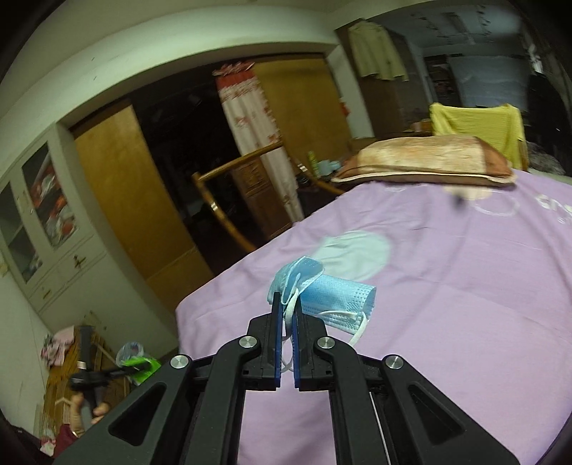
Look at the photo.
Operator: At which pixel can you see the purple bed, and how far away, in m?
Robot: (x=465, y=304), 0.209 meters
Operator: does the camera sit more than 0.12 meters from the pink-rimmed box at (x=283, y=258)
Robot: No pink-rimmed box visible.
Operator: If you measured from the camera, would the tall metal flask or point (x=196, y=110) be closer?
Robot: Not in frame.
